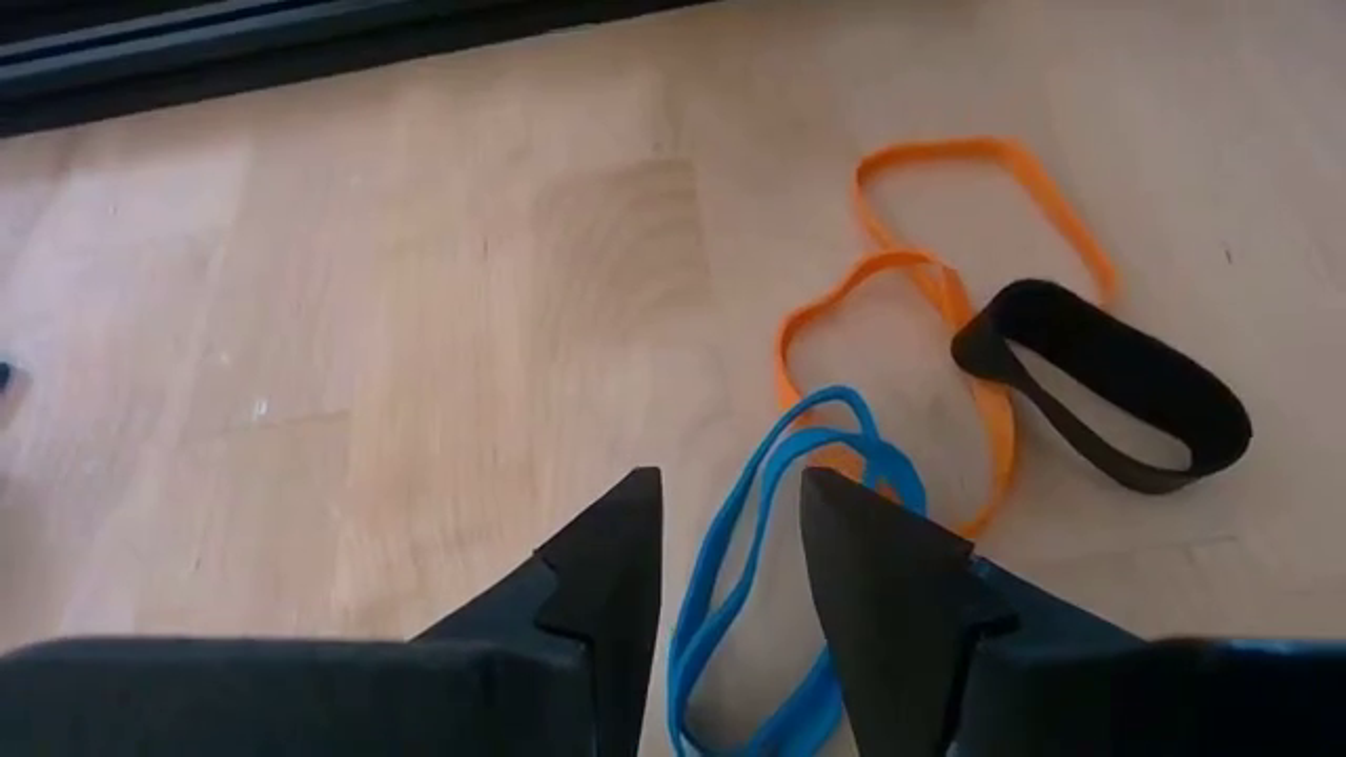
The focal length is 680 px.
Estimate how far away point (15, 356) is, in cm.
19.7
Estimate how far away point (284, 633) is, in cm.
14.9
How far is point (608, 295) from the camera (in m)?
0.176
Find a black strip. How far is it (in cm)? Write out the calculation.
Location: (1115, 358)
Opposite edges: (1066, 439), (1143, 334)
Size in pixels = √((1143 − 1066)² + (439 − 334)²) = 130 px
Real size ≈ 2.5 cm
Distance = focal length × real size ÷ size in pixels = 680 × 2.5 ÷ 130 = 13.1 cm
